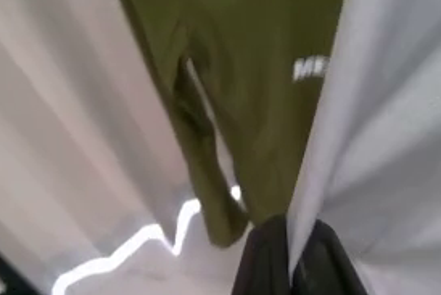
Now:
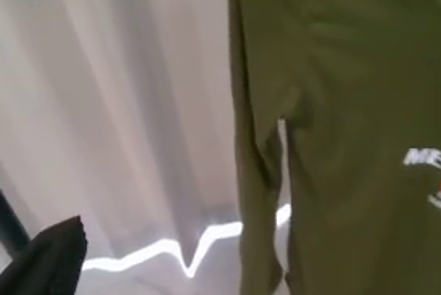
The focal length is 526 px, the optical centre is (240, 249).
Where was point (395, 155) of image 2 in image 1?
[284, 68]
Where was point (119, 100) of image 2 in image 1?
[63, 102]
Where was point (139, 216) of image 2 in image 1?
[114, 210]
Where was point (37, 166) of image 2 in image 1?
[4, 185]
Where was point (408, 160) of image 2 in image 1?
[297, 73]
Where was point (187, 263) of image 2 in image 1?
[171, 243]
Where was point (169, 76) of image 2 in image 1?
[104, 67]
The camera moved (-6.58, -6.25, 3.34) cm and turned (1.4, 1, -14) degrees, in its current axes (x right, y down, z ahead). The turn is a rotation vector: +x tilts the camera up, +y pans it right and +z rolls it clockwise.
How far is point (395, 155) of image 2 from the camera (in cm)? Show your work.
Same point in image 1: (284, 68)
Lens distortion: small
Without the rotation = (284, 68) rotated by (-1.4, -1, 14) degrees = (315, 97)
Shift in x = 315 - 395 = -80 px
Pixels from centre = 315 - 240 = 75 px
Depth = (focal length * move right - pixels from centre * move ahead) / shift = (526 * (-6.58) - 75 * 3.34) / (-80) = (-3461.08 - 250.5) / (-80) = -3711.58 / (-80) = 46.4 cm
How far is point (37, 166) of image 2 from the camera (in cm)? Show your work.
Same point in image 1: (4, 185)
Lens distortion: small
Without the rotation = (4, 185) rotated by (-1.4, -1, 14) degrees = (15, 141)
Shift in y = 141 - 166 = -25 px
Pixels from centre = 141 - 249 = -108 px
Depth = (focal length * move down - pixels from centre * move ahead) / shift = (526 * (-6.25) - (-108) * 3.34) / (-25) = (-3287.5 - (-360.72)) / (-25) = -2926.78 / (-25) = 117.1 cm
